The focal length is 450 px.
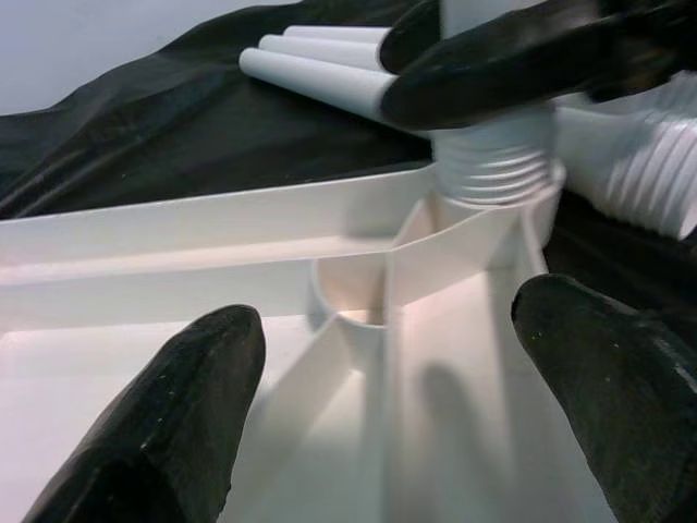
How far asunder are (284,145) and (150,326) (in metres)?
0.155

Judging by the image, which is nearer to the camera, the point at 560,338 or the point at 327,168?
the point at 560,338

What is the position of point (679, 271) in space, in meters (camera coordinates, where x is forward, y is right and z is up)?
(0.175, 0.129, -0.004)

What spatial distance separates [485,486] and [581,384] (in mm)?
60

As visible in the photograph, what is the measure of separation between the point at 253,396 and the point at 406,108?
106 millimetres

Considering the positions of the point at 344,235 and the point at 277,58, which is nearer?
the point at 344,235

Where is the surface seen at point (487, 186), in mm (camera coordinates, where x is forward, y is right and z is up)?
(169, 51, 29)

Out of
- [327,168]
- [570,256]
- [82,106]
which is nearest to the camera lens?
[570,256]

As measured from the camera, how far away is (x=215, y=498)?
0.240ft

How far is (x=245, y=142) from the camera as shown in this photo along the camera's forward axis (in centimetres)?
31.9

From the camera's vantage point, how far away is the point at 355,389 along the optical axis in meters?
0.159

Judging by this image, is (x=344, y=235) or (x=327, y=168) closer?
(x=344, y=235)

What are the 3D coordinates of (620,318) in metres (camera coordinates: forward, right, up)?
(0.073, 0.044, -0.009)

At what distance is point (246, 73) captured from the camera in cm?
38.8

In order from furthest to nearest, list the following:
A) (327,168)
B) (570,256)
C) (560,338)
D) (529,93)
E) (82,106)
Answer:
1. (82,106)
2. (327,168)
3. (570,256)
4. (529,93)
5. (560,338)

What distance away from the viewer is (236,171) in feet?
0.970

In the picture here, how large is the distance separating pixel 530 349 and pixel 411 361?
0.062 metres

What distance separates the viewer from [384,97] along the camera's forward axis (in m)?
0.156

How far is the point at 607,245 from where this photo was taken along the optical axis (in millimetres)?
193

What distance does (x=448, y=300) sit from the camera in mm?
174

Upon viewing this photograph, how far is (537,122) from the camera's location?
0.156 meters

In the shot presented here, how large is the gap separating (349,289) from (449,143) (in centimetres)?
6.9

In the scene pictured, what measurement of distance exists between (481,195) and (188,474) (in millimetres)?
141
